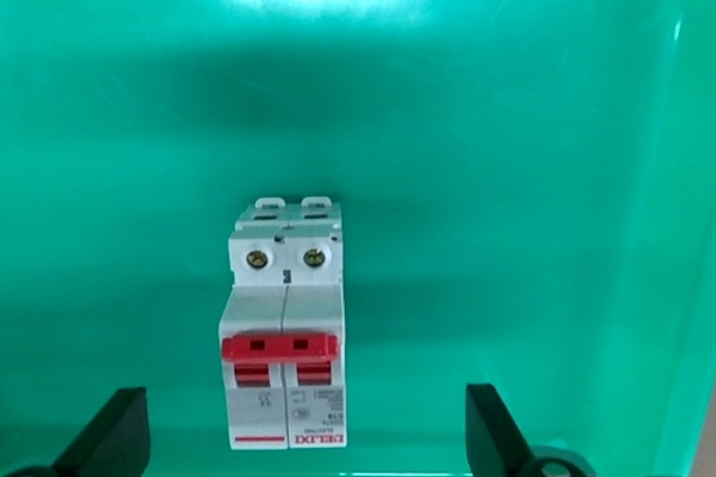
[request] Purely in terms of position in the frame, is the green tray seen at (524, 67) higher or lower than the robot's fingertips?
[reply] higher
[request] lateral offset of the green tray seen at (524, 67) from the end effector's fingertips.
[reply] 76 mm right
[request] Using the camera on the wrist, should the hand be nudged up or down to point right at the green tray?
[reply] up
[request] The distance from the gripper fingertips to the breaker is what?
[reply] about 27 mm
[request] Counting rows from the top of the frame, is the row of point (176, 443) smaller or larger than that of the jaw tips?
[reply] larger
